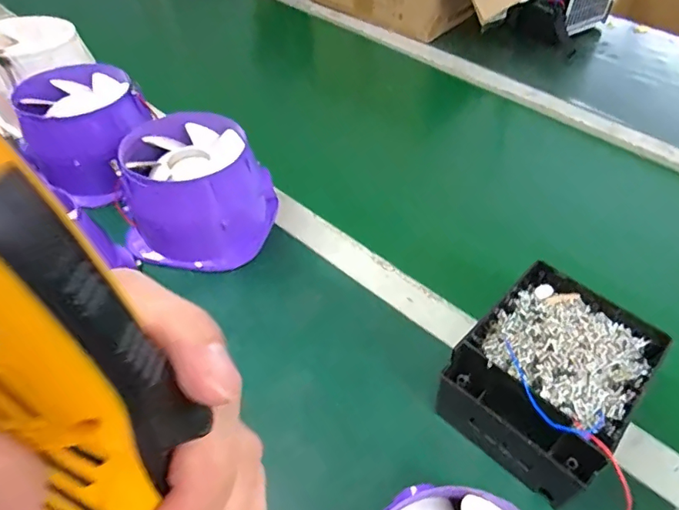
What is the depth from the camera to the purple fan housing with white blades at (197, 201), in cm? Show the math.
Edge pixels: (120, 191), (275, 191)
Physical span parallel to the image plane ≈ 15.3 cm
Apparent span = 275 - 120 = 155 px
Focal length ≈ 480 px
Distance from the camera = focal length × physical span / apparent span = 480 × 15.3 / 155 = 47.4 cm
